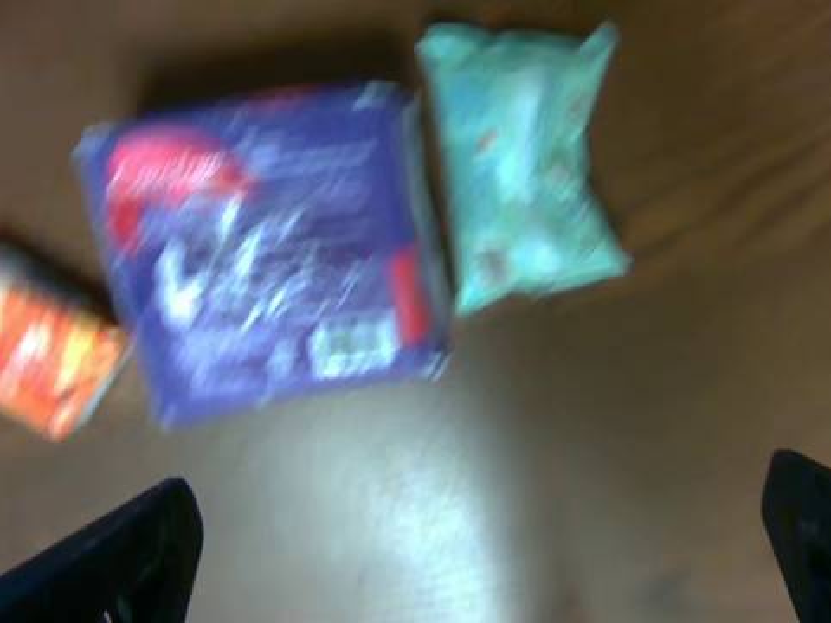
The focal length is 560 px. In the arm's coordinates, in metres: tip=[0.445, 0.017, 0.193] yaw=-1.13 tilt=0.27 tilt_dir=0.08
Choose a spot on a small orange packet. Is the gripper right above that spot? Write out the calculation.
Small orange packet: pixel (16, 345)
Where the gripper would land: (432, 329)
Error right in the image ≈ -0.191 m
Error up in the image ≈ -0.011 m
Image right, in the arm's axes = (cos(yaw), sin(yaw)) = (cos(-1.13), sin(-1.13)) = (0.427, -0.904)
Image up, in the arm's axes = (-sin(yaw), cos(yaw)) = (0.904, 0.427)
Move = error right × image right + error up × image up = -0.191 × (0.427, -0.904) + (-0.011) × (0.904, 0.427) = (-0.092, 0.168) m
Target = tip + move = (0.445, 0.017) + (-0.092, 0.168) = (0.353, 0.185) m
Length of the move = √((-0.092)² + 0.168²) = 0.192 m
Lined up (within 0.02 m)? 0.192 ≥ 0.02, so no
